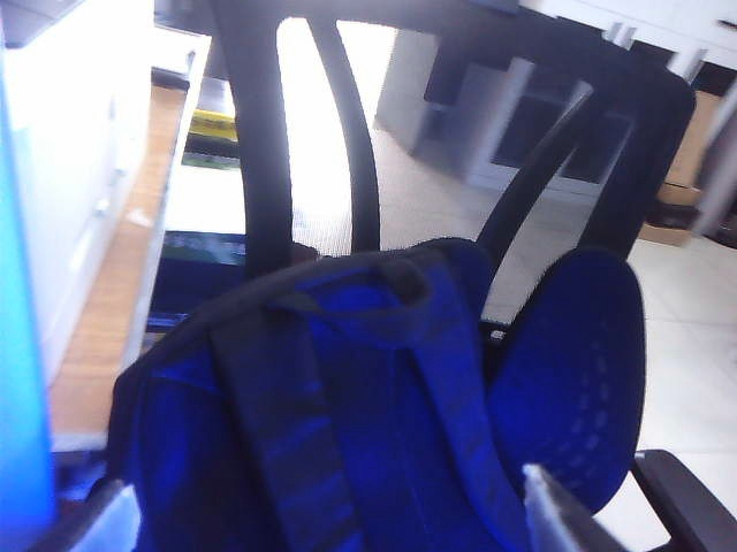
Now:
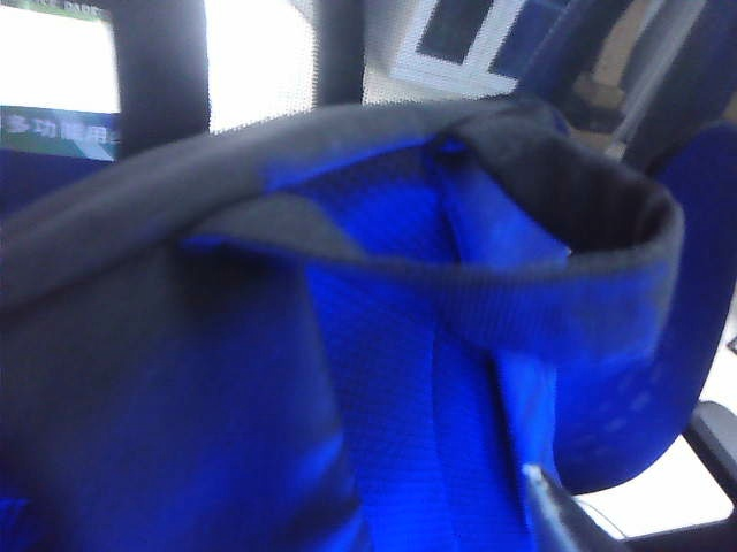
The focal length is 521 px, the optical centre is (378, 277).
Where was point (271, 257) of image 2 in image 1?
[289, 306]
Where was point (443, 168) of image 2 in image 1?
[371, 275]
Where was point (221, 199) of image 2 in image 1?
[275, 288]
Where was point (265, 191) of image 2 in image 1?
[291, 285]
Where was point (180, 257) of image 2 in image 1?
[261, 305]
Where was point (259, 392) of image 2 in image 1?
[283, 351]
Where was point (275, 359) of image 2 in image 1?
[289, 341]
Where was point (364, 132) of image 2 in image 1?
[333, 263]
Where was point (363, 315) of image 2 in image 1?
[329, 333]
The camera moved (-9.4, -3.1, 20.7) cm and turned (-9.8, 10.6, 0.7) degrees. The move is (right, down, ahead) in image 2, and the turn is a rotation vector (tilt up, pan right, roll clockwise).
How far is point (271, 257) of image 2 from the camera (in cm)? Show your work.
In image 1: (289, 306)
Lens distortion: small
Without the rotation = (289, 306) rotated by (9.8, -10.6, -0.7) degrees = (184, 217)
Shift in x = 184 - 271 = -87 px
Pixels from centre = 184 - 378 = -194 px
Depth = (focal length * move right - pixels from centre * move ahead) / shift = (521 * (-9.4) - (-194) * 20.7) / (-87) = (-4897.4 - (-4015.8)) / (-87) = -881.6 / (-87) = 10.1 cm
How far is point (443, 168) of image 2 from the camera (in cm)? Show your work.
In image 1: (371, 275)
Lens distortion: small
Without the rotation = (371, 275) rotated by (9.8, -10.6, -0.7) degrees = (272, 184)
Shift in x = 272 - 443 = -171 px
Pixels from centre = 272 - 378 = -106 px
Depth = (focal length * move right - pixels from centre * move ahead) / shift = (521 * (-9.4) - (-106) * 20.7) / (-171) = (-4897.4 - (-2194.2)) / (-171) = -2703.2 / (-171) = 15.8 cm
